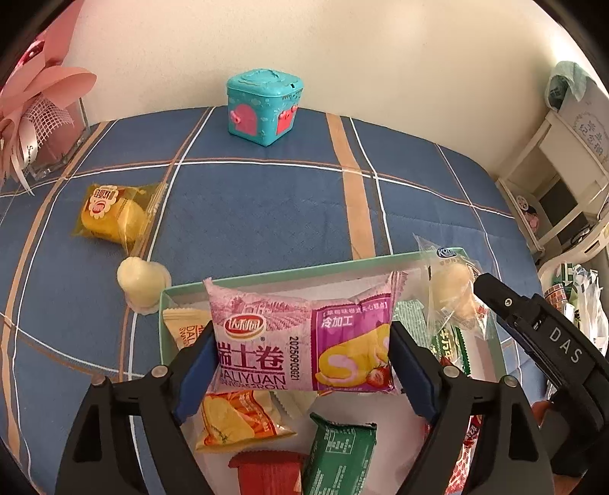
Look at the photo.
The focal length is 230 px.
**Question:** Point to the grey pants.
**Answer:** I can't spot any grey pants.

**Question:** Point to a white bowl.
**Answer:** I don't see any white bowl in this image.

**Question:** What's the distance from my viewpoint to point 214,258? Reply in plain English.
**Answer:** About 18.2 cm from the camera.

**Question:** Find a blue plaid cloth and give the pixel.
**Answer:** 267,206

